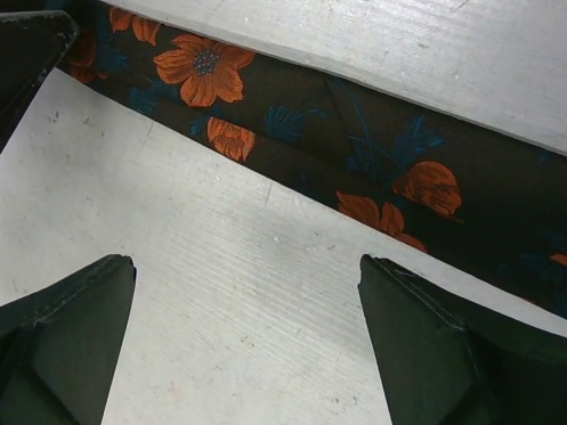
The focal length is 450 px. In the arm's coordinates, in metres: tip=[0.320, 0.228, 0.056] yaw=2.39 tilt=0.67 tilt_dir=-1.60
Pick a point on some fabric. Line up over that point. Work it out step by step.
Fabric: at (517, 214)
Going straight down, the gripper lands at: (297, 195)
Gap right in the picture ≈ 0.080 m
Gap up in the picture ≈ 0.012 m (as if seen from straight overhead; perspective puts the point's pixel below the landing spot)
Picture right, in the arm's axes = (cos(yaw), sin(yaw)) = (cos(2.39), sin(2.39)) = (-0.731, 0.683)
Picture up, in the arm's axes = (-sin(yaw), cos(yaw)) = (-0.683, -0.731)
Move = gap right × picture right + gap up × picture up = 0.080 × (-0.731, 0.683) + 0.012 × (-0.683, -0.731) = (-0.067, 0.046) m
New position = tip + move = (0.320, 0.228) + (-0.067, 0.046) = (0.253, 0.274) m
Distance to move = √((-0.067)² + 0.046²) = 0.081 m
Already lined up (within 0.02 m)? 0.081 ≥ 0.02, so no
